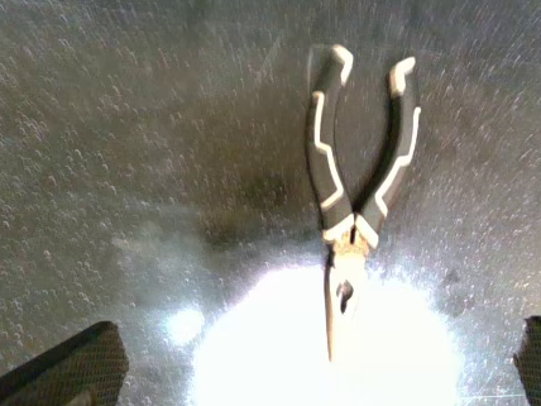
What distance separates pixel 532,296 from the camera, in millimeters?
221 millimeters
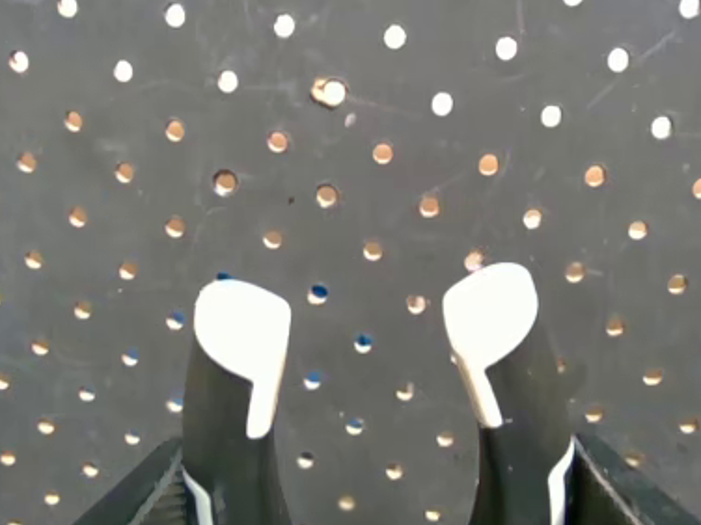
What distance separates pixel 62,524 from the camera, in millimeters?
192 millimeters
